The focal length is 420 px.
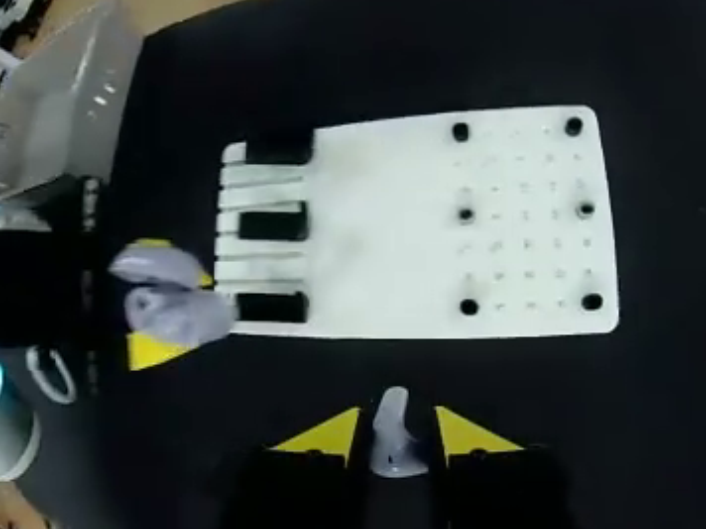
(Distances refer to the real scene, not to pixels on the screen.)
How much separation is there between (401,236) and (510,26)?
0.194 m

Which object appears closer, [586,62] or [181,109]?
[586,62]

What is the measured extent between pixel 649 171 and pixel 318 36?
0.297m

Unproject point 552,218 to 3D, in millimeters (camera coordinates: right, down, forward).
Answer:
(128, -30, 250)

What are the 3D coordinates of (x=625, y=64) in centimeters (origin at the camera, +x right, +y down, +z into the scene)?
(20.3, -15.7, 24.5)

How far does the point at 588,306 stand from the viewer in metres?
0.229

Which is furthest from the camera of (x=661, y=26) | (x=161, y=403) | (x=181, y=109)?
(x=181, y=109)

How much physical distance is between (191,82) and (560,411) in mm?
443

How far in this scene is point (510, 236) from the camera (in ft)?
0.845

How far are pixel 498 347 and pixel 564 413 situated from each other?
0.064 meters

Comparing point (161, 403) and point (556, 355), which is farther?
point (161, 403)

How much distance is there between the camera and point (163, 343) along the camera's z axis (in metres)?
0.181

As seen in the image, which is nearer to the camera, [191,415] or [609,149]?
[609,149]

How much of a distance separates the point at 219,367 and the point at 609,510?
31.7 cm

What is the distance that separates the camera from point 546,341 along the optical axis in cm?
24.7

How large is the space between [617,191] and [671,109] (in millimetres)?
87

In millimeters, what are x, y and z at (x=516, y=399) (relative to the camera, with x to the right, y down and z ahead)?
(105, 89, 249)

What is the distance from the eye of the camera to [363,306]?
0.939 feet

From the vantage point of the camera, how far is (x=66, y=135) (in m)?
0.337

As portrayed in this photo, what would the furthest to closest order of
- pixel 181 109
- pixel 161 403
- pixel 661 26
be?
1. pixel 181 109
2. pixel 161 403
3. pixel 661 26

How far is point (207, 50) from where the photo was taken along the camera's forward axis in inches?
15.24

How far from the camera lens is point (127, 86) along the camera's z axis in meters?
0.423

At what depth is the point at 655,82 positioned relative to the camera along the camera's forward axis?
9.27 inches
